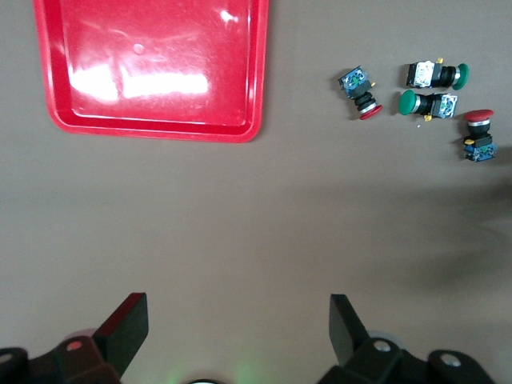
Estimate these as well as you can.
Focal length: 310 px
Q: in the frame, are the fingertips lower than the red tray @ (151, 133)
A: Yes
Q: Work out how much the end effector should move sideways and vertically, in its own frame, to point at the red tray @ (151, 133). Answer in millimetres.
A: Left by 160mm, up by 132mm
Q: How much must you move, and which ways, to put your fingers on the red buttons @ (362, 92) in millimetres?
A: Right by 168mm, up by 192mm, forward by 326mm
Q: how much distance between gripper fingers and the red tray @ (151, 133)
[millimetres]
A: 397mm
